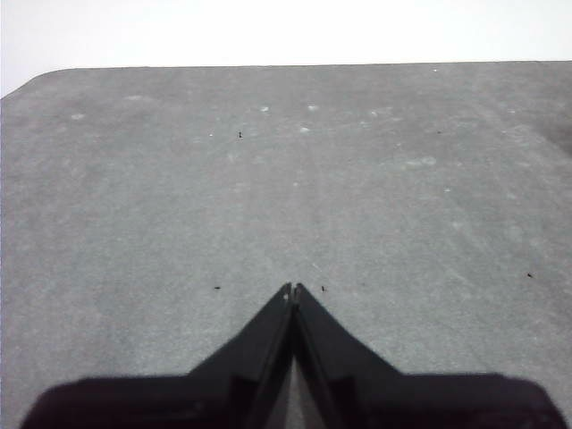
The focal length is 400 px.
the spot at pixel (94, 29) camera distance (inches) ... 26
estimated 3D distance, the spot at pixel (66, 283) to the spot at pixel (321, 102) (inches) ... 16
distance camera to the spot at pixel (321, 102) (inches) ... 22
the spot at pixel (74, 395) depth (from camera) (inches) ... 2
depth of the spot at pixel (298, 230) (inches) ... 13
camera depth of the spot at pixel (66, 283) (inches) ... 11
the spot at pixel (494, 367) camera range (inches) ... 9
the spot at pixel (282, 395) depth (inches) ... 4
